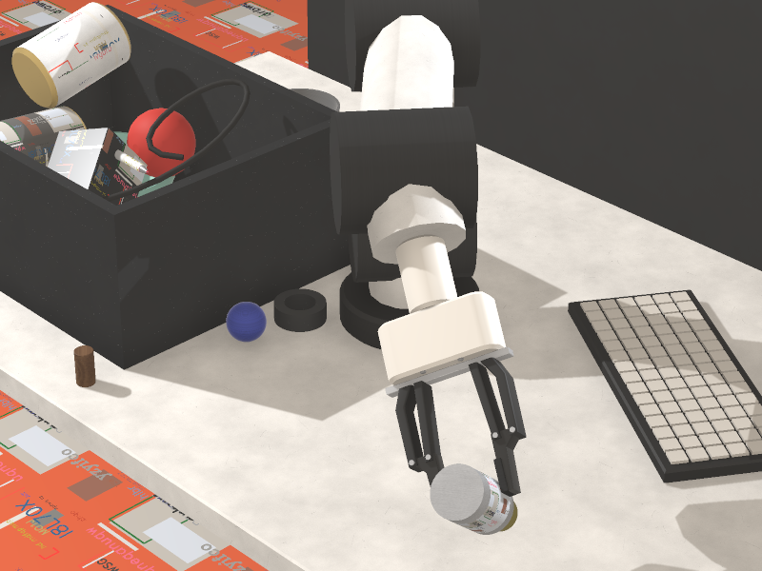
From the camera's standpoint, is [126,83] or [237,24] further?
[237,24]

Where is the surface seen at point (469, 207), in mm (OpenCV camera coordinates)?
(74, -65, 1783)

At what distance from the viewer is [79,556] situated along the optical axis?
290.6 centimetres

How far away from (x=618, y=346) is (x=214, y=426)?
40.2 centimetres

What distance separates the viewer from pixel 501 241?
7.432 ft

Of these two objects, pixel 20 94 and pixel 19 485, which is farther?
pixel 19 485

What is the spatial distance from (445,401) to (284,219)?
26.6cm

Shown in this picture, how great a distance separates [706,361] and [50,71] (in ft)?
2.45

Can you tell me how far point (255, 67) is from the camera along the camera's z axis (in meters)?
2.65

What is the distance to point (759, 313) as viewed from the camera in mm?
2140

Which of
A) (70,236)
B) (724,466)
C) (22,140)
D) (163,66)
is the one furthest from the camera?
(163,66)

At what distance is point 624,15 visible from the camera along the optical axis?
2.33 metres

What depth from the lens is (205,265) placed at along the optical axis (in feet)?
6.77

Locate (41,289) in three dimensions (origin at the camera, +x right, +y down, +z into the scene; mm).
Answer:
(-337, 4, 2103)

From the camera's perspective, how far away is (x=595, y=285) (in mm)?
2185

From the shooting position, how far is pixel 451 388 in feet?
6.61

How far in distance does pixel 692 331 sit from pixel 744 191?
0.27 m
